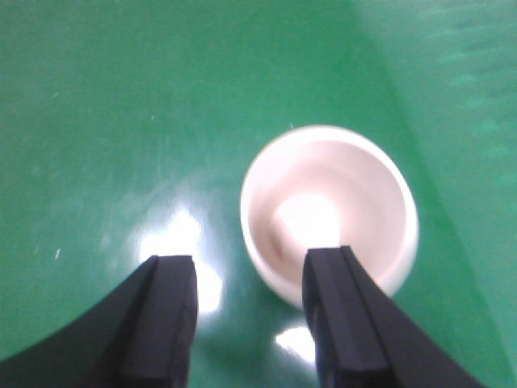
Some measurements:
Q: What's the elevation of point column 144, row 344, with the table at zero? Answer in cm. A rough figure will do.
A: It's 20 cm up.
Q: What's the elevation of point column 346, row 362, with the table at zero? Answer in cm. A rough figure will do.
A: Its height is 21 cm.
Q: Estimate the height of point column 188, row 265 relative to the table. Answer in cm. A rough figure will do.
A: It's 18 cm up.
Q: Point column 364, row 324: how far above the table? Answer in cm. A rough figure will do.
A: It's 20 cm up.
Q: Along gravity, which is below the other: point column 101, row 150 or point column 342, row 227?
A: It's point column 101, row 150.
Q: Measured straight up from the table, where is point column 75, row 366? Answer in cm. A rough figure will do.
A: Its height is 22 cm.
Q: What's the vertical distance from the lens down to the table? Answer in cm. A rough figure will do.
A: It's 29 cm up.
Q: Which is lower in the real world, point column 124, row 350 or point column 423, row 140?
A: It's point column 423, row 140.
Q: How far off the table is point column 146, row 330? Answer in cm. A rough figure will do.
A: Its height is 20 cm.
